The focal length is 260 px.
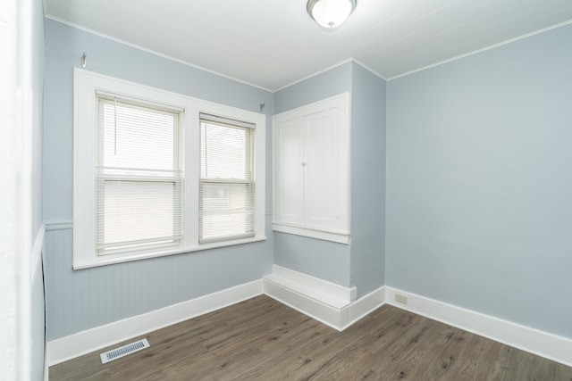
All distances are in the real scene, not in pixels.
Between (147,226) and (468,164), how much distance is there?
3.23m

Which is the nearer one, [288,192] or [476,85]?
[476,85]

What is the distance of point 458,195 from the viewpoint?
104 inches

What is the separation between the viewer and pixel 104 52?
7.49 ft

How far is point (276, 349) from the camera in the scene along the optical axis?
2264 mm

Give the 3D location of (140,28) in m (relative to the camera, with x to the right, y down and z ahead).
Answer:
(-1.22, -1.37, 2.20)

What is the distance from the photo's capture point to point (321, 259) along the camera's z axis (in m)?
2.98

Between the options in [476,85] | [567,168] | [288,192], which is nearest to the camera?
[567,168]

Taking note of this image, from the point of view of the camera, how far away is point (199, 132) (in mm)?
2877

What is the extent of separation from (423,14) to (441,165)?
1.44 metres

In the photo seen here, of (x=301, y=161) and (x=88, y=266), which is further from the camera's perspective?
(x=301, y=161)

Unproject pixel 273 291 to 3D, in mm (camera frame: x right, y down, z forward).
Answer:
(-151, 1266, 3270)

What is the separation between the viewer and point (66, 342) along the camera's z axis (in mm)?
2096

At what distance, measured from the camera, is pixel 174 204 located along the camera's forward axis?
2.75 metres

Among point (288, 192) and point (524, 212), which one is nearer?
point (524, 212)

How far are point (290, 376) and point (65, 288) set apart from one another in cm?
192

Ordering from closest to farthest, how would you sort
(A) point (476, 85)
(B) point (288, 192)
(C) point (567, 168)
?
(C) point (567, 168), (A) point (476, 85), (B) point (288, 192)

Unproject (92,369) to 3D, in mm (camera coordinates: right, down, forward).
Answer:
(-1465, 1360, 1975)

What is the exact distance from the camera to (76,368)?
6.54ft

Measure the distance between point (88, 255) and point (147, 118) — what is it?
1354 mm

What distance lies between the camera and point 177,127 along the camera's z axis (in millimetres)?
2791

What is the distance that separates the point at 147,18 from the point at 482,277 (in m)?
3.72

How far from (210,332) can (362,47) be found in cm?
310
